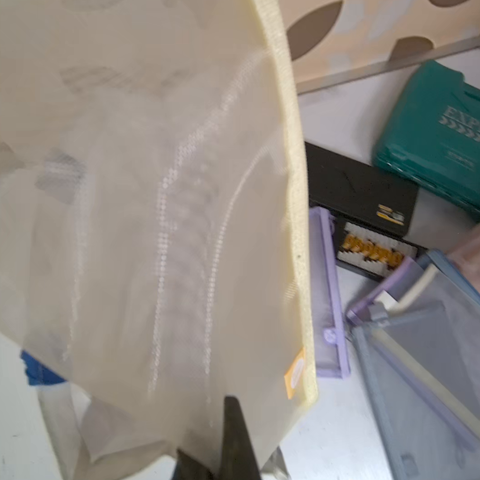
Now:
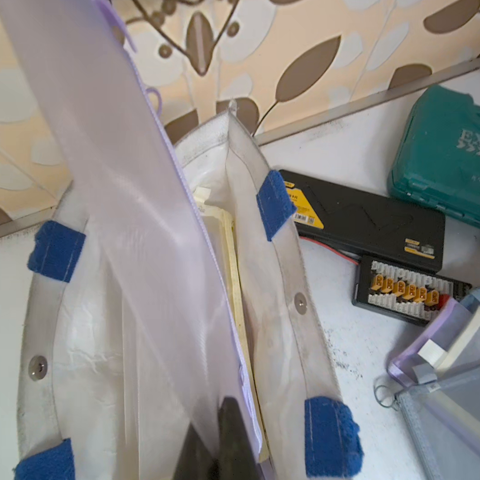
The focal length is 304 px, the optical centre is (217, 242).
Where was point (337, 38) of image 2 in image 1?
[339, 2]
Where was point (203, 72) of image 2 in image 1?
[205, 25]
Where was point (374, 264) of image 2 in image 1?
[347, 225]
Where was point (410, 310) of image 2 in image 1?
[374, 268]
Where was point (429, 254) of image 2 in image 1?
[399, 221]
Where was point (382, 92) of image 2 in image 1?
[382, 62]
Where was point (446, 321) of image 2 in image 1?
[401, 276]
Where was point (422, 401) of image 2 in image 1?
[370, 340]
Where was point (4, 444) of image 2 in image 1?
[8, 351]
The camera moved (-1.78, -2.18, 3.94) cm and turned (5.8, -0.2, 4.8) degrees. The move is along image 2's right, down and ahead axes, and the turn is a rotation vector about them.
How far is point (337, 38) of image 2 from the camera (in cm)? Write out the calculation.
Same point in image 1: (339, 2)
Lens distortion: small, but non-square pixels can throw off triangulation
Estimated depth ≈ 43.0 cm
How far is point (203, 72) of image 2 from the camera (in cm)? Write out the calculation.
Same point in image 1: (205, 25)
Lens distortion: small, but non-square pixels can throw off triangulation
Estimated depth ≈ 40.2 cm
